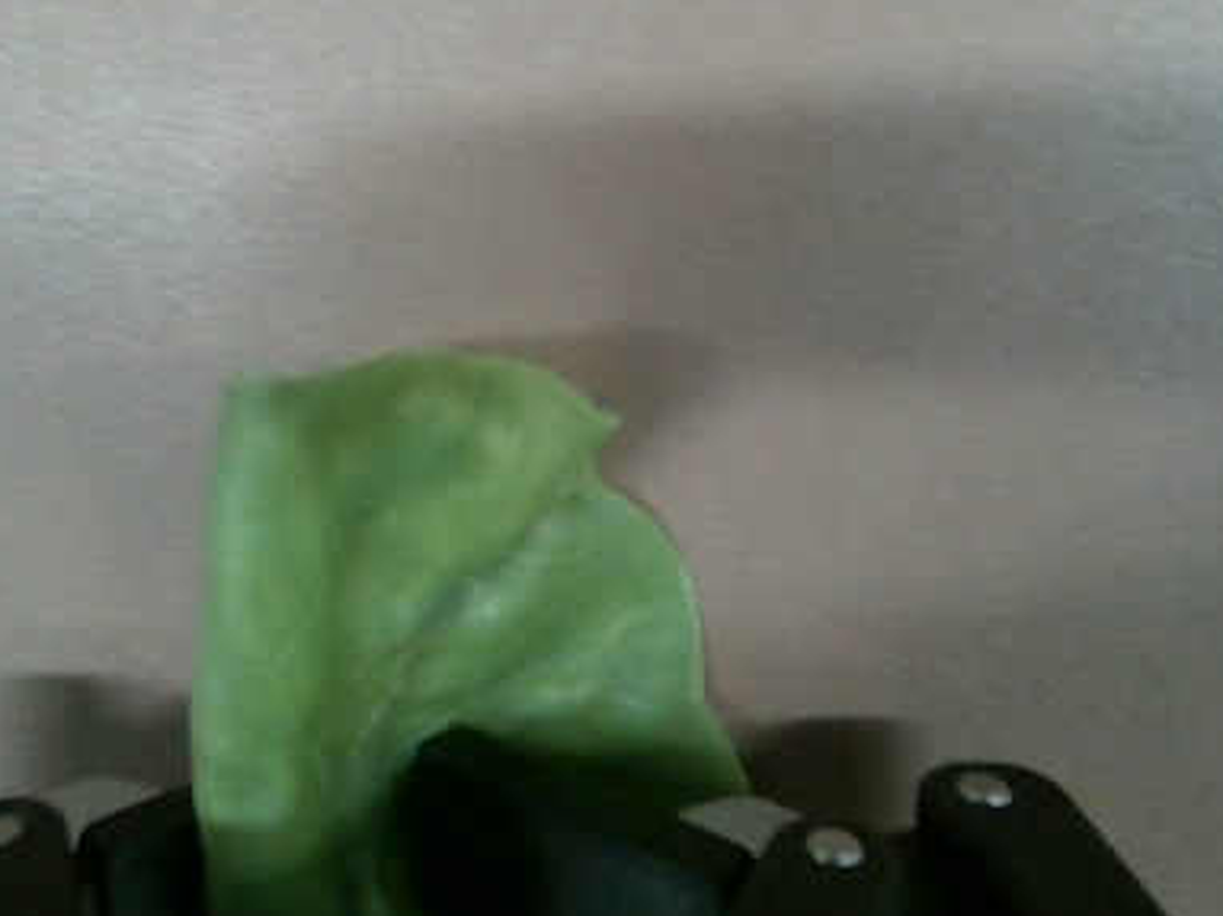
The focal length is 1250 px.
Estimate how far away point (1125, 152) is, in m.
0.132
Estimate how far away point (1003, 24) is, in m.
0.133
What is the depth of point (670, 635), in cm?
12.7
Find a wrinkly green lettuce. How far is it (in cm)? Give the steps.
Location: (424, 558)
Edges: (196, 695), (702, 695)
Apparent size = 702 − 196 = 506 px
Actual size ≈ 5.0 cm
Distance = focal length × actual size ÷ apparent size = 1250 × 5.0 ÷ 506 = 12.4 cm
